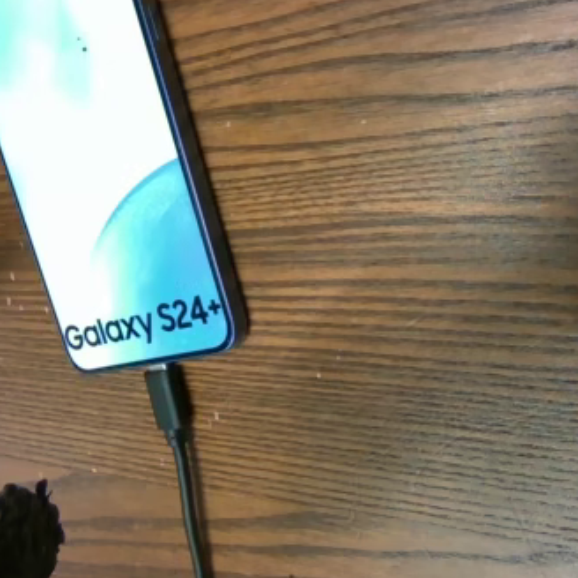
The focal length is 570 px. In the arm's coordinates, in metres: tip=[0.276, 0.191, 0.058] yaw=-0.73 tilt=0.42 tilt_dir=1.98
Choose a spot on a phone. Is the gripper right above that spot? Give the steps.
Phone: pixel (71, 59)
Spot straight below the gripper: (434, 381)
Offset right in the picture ≈ -0.109 m
Offset up in the picture ≈ 0.086 m
Picture right, in the arm's axes = (cos(yaw), sin(yaw)) = (cos(-0.73), sin(-0.73)) = (0.745, -0.667)
Picture up, in the arm's axes = (-sin(yaw), cos(yaw)) = (0.667, 0.745)
Move = offset right × picture right + offset up × picture up = -0.109 × (0.745, -0.667) + 0.086 × (0.667, 0.745) = (-0.024, 0.137) m
Target = tip + move = (0.276, 0.191) + (-0.024, 0.137) = (0.252, 0.328) m
Length of the move = √((-0.024)² + 0.137²) = 0.139 m
Lined up (within 0.02 m)? 0.139 ≥ 0.02, so no
